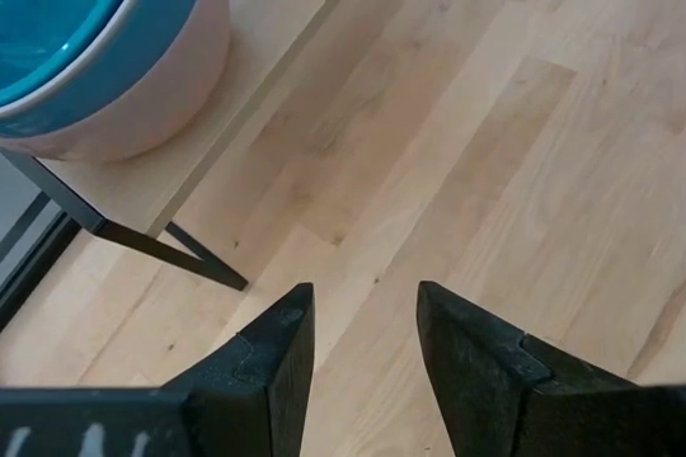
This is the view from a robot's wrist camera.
Q1. I need to know whether the blue bowl at (1, 43) is less than 60 centimeters from the hand's fingertips. True or false?
A1. true

